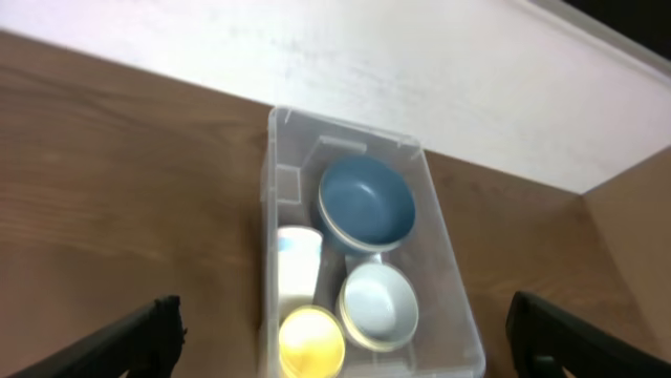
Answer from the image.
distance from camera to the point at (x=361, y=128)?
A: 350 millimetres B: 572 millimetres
B
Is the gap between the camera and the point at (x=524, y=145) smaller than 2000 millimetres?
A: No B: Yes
B
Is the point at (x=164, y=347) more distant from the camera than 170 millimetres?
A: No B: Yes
A
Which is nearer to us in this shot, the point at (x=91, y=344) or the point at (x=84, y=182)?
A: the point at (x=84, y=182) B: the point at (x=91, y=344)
B
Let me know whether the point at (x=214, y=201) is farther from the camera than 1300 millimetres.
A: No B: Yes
A
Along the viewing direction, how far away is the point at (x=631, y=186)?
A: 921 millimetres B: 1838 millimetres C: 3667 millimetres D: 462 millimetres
A
